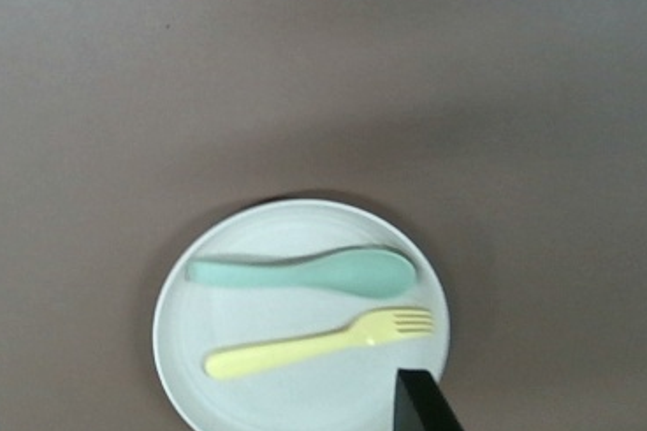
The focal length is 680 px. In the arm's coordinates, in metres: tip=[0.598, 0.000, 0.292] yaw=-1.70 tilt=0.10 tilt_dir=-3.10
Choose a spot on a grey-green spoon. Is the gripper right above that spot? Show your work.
Grey-green spoon: pixel (370, 273)
Where the gripper would land: (214, 160)
Offset right in the picture ≈ 0.103 m
Offset up in the picture ≈ -0.077 m
Picture right, in the arm's axes = (cos(yaw), sin(yaw)) = (cos(-1.70), sin(-1.70)) = (-0.129, -0.992)
Picture up, in the arm's axes = (-sin(yaw), cos(yaw)) = (0.992, -0.129)
Move = offset right * picture right + offset up * picture up = 0.103 * (-0.129, -0.992) + (-0.077) * (0.992, -0.129) = (-0.090, -0.092) m
New position = tip + move = (0.598, 0.000) + (-0.090, -0.092) = (0.508, -0.092) m
Length of the move = sqrt((-0.090)^2 + (-0.092)^2) = 0.129 m
Lined up (within 0.02 m)? 0.129 >= 0.02, so no
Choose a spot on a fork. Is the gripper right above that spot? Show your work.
Fork: pixel (382, 326)
Where the gripper would land: (214, 160)
Offset right in the picture ≈ 0.113 m
Offset up in the picture ≈ -0.119 m
Picture right, in the arm's axes = (cos(yaw), sin(yaw)) = (cos(-1.70), sin(-1.70)) = (-0.129, -0.992)
Picture up, in the arm's axes = (-sin(yaw), cos(yaw)) = (0.992, -0.129)
Move = offset right * picture right + offset up * picture up = 0.113 * (-0.129, -0.992) + (-0.119) * (0.992, -0.129) = (-0.133, -0.097) m
New position = tip + move = (0.598, 0.000) + (-0.133, -0.097) = (0.465, -0.097) m
Length of the move = sqrt((-0.133)^2 + (-0.097)^2) = 0.165 m
Lined up (within 0.02 m)? 0.165 >= 0.02, so no
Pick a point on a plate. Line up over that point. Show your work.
Plate: pixel (315, 414)
Where the gripper would land: (214, 160)
Offset right in the picture ≈ 0.068 m
Offset up in the picture ≈ -0.190 m
Picture right, in the arm's axes = (cos(yaw), sin(yaw)) = (cos(-1.70), sin(-1.70)) = (-0.129, -0.992)
Picture up, in the arm's axes = (-sin(yaw), cos(yaw)) = (0.992, -0.129)
Move = offset right * picture right + offset up * picture up = 0.068 * (-0.129, -0.992) + (-0.190) * (0.992, -0.129) = (-0.197, -0.043) m
New position = tip + move = (0.598, 0.000) + (-0.197, -0.043) = (0.401, -0.043) m
Length of the move = sqrt((-0.197)^2 + (-0.043)^2) = 0.202 m
Lined up before moving (within 0.02 m)? 0.202 >= 0.02, so no
